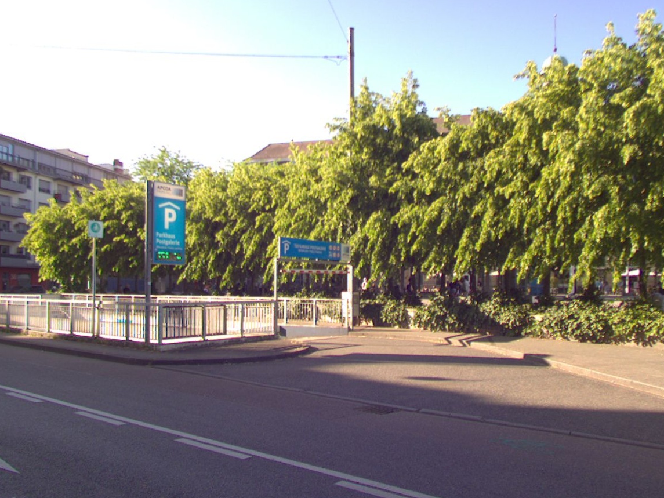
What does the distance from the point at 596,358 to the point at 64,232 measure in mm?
31829

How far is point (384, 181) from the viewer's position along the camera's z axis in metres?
19.5

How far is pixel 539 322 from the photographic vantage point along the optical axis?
1583 cm

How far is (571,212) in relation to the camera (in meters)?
14.7

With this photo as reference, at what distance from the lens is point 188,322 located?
1378cm

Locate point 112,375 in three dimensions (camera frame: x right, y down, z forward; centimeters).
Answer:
(-402, 226, 1029)

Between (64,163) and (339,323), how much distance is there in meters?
63.8

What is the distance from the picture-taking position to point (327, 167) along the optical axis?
22.1m

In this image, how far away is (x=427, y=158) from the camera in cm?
1792

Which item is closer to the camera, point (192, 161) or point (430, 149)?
point (430, 149)

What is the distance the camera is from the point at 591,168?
1408cm

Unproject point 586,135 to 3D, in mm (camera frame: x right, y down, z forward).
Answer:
(5808, -2505, 13801)

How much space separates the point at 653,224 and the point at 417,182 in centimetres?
725

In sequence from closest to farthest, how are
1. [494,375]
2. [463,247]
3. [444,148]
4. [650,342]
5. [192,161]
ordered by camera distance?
1. [494,375]
2. [650,342]
3. [463,247]
4. [444,148]
5. [192,161]

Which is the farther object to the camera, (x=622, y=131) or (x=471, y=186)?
(x=471, y=186)

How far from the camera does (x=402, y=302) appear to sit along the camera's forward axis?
67.6 ft

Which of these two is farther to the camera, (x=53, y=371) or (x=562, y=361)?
(x=562, y=361)

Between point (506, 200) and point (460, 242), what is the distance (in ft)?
5.43

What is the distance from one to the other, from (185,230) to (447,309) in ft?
27.3

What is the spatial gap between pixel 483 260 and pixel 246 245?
43.0 feet

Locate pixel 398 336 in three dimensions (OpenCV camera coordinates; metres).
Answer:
(2.06, 2.64, 17.95)

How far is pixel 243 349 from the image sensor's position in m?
13.5

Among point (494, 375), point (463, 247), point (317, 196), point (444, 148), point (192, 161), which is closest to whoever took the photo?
point (494, 375)
